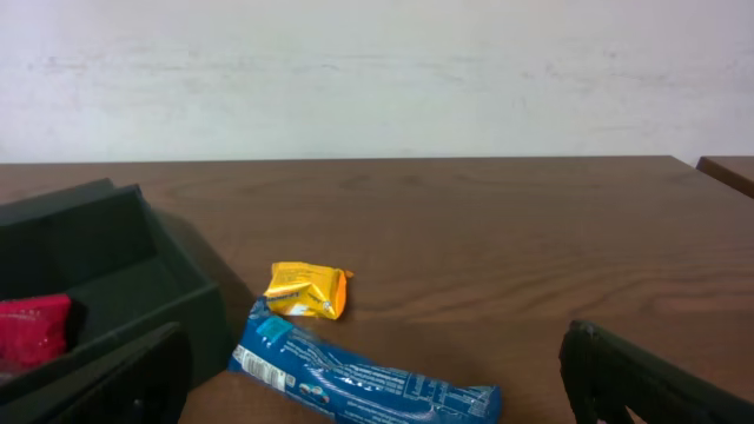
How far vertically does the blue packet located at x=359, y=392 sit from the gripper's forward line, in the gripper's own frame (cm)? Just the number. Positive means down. 11.8
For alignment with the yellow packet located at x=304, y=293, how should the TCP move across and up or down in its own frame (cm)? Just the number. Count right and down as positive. -5.7, 11.8
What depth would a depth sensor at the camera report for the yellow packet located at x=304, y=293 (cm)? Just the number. 30.8
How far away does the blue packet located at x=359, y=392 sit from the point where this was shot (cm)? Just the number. 22.2
